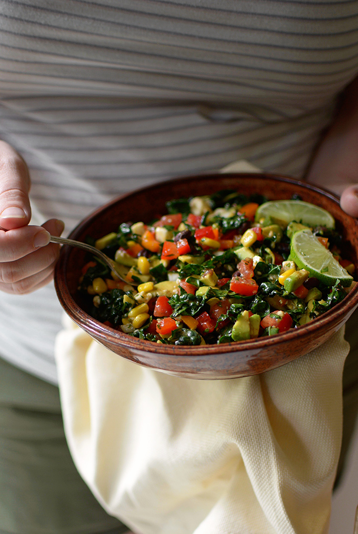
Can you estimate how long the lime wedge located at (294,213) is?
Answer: 2.2in
